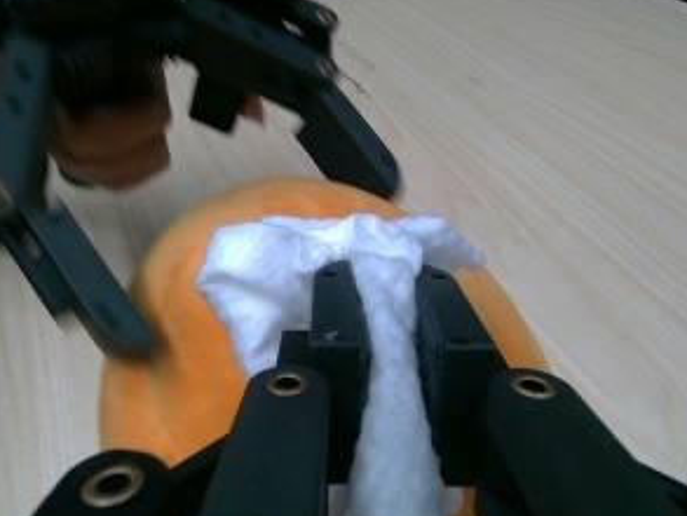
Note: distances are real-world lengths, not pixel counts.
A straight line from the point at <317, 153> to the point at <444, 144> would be 175 mm long.
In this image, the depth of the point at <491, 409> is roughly 64 mm.
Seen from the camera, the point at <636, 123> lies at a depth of 340 mm.
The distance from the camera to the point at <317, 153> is 172 mm.
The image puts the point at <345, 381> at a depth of 72 mm.
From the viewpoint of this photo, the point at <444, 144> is 327 mm away.
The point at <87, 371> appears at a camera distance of 214 mm.
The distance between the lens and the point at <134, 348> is 96 mm.
